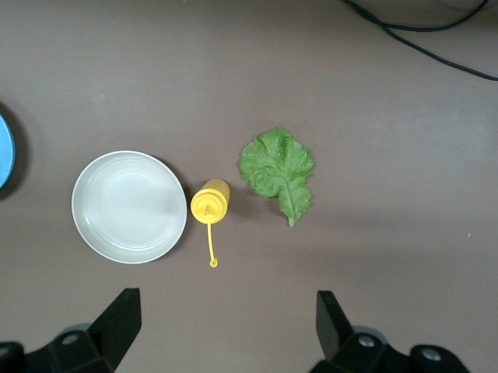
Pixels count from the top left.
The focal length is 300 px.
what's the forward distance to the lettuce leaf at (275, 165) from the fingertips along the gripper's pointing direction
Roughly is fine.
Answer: I'd say 36 cm.
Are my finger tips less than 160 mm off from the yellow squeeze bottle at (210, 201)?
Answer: no
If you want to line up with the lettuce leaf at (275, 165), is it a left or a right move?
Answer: Right, judging by the image.
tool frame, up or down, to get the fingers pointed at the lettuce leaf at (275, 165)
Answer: The gripper should go up.
